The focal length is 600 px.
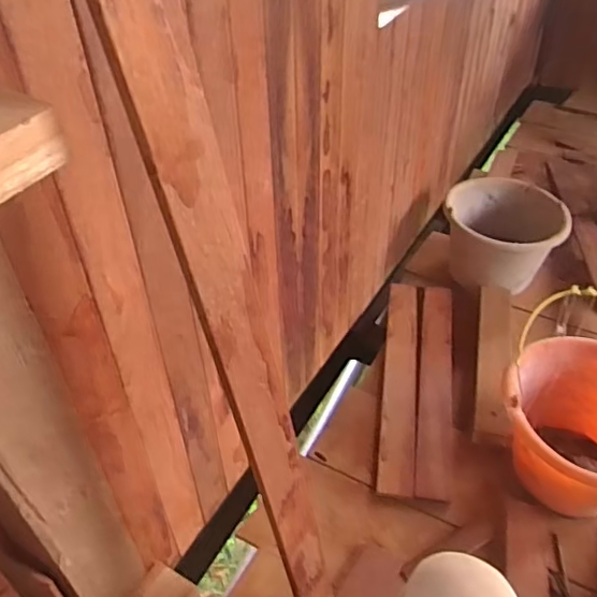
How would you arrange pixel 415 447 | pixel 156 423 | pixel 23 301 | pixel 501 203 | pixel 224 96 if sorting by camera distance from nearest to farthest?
pixel 23 301, pixel 224 96, pixel 156 423, pixel 415 447, pixel 501 203

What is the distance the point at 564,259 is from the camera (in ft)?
4.815

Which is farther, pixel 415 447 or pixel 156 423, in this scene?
pixel 415 447

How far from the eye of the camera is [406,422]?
1.162 meters

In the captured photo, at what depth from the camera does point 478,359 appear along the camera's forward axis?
1279 mm

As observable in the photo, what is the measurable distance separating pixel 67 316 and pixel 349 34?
0.596 metres

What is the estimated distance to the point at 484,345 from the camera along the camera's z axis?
1.312 meters

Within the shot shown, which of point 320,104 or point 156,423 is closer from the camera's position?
point 156,423

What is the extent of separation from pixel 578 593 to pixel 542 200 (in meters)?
0.851

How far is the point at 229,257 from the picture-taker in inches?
19.48

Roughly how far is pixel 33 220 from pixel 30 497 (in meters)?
0.290

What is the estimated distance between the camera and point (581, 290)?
1.013 metres

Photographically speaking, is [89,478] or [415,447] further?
[415,447]

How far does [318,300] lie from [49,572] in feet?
2.076

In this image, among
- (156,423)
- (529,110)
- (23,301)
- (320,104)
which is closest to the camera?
(23,301)

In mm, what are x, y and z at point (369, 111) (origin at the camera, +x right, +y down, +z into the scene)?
(124, -326, 1051)

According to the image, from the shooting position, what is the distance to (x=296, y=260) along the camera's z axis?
0.994 m

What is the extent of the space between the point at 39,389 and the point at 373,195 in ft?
2.691

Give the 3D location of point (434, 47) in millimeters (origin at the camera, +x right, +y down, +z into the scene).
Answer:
(282, -520, 1255)

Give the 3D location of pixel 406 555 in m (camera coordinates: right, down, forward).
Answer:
(0.180, 0.428, 1.007)

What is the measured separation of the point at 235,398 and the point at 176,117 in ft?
0.844

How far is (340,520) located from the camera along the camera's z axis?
1038 mm

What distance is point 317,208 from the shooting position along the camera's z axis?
3.287 ft
